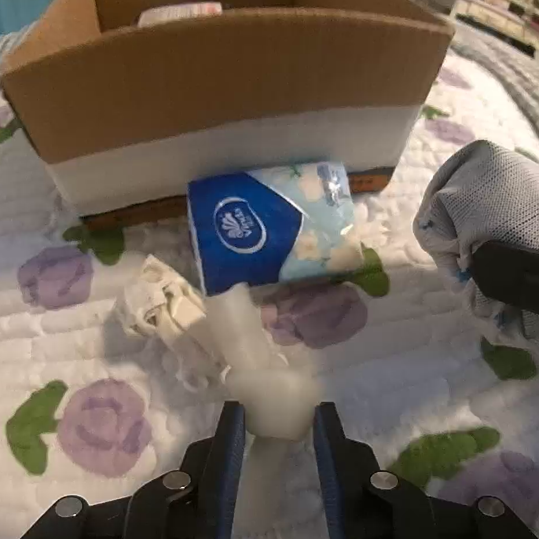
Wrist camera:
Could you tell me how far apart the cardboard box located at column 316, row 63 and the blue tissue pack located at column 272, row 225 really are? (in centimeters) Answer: 6.9 centimeters
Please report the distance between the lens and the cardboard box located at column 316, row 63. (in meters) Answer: I'd say 0.105 meters.
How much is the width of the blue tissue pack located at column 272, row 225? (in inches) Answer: I'd say 2.7 inches.
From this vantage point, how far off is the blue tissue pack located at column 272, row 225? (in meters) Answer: Estimated at 0.142 meters.
